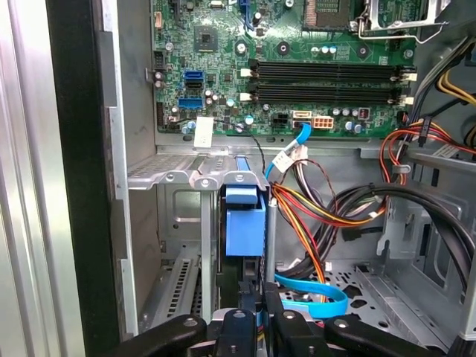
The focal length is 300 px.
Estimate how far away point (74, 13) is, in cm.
12.0
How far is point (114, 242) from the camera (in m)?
0.147
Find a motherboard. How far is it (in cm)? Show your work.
Pixel: (266, 67)
Edge pixels: (153, 68), (414, 68)
Size in pixels = 414 - 153 = 261 px
Physical size ≈ 23.8 cm
Distance = focal length * physical size / size in pixels = 300 * 23.8 / 261 = 27.4 cm
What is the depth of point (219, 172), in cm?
16.9
